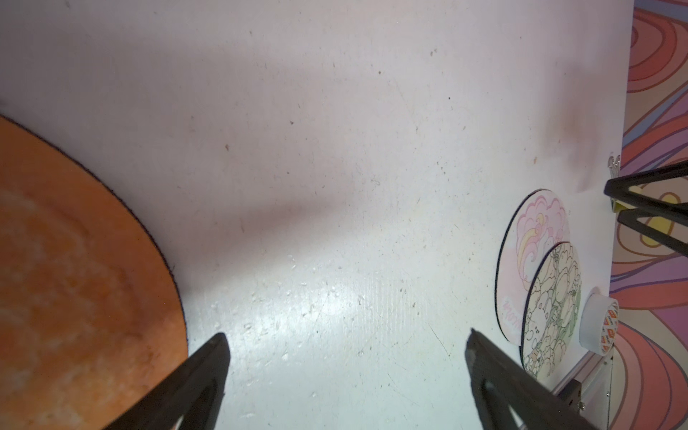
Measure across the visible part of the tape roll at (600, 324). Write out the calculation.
Real span: about 8.8 cm
Edge pixels: (593, 352), (604, 296)
Span in pixels = sqrt((604 - 593)^2 + (352 - 296)^2) = 57 px
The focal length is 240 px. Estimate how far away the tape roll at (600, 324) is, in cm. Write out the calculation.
Depth = focal length * real span / span in pixels = 240 * 8.8 / 57 = 37.1 cm
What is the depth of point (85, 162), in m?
0.093
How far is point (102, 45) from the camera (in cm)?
9.2
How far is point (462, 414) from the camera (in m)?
0.241
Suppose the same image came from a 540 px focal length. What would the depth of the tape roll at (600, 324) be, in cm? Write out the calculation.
Depth = focal length * real span / span in pixels = 540 * 8.8 / 57 = 83.4 cm
